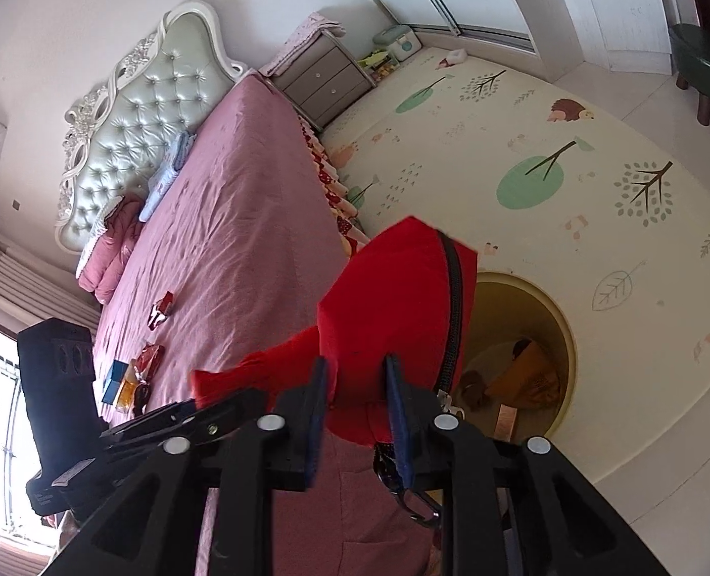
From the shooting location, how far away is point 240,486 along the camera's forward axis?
0.180 ft

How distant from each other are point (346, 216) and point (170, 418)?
748 mm

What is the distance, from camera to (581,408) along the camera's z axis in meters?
0.44

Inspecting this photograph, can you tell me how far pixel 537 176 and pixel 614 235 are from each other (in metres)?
0.27

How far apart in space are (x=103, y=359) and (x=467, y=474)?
1403 millimetres

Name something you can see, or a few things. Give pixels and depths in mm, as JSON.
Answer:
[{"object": "bin", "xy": [559, 331], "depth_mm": 329}, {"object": "black zipper", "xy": [456, 311], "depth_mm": 134}, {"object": "blue box", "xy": [115, 384], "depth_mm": 456}, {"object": "nightstand", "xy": [322, 79], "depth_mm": 1372}, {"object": "play mat", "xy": [559, 174], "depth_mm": 642}]

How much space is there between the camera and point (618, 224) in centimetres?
50.1

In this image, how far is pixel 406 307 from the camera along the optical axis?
13.5 cm

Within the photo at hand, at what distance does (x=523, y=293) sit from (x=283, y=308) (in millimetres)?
309

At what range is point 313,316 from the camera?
0.39 meters

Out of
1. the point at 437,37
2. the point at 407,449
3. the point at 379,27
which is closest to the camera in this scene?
the point at 407,449

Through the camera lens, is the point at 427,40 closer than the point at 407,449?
No

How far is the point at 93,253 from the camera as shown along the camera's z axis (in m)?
1.40

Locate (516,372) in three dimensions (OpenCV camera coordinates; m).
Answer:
(0.292, 0.154, 0.494)

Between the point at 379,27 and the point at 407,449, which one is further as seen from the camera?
the point at 379,27

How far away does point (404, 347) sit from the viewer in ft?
0.42

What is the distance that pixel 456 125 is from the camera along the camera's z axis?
952mm

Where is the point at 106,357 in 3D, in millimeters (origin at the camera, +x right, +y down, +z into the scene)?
(-933, 264, 870)
